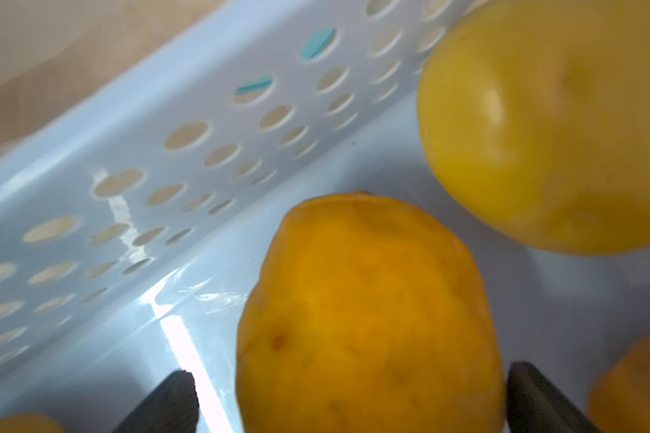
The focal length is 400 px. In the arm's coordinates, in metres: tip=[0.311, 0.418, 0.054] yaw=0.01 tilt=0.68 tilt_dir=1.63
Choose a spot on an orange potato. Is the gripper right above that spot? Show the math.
Orange potato: at (369, 345)
Spot straight below the gripper: (354, 391)
Error right in the image ≈ 0.003 m
Error up in the image ≈ 0.014 m
Image right, in the arm's axes = (cos(yaw), sin(yaw)) = (cos(0.01), sin(0.01)) = (1.000, 0.010)
Image up, in the arm's axes = (-sin(yaw), cos(yaw)) = (-0.010, 1.000)
Move = error right × image right + error up × image up = 0.003 × (1.000, 0.010) + 0.014 × (-0.010, 1.000) = (0.003, 0.014) m
Goal = tip + move = (0.311, 0.418) + (0.003, 0.014) = (0.314, 0.432) m
Distance to move = √(0.003² + 0.014²) = 0.014 m
Lined up (within 0.02 m)? 0.014 < 0.02, so yes
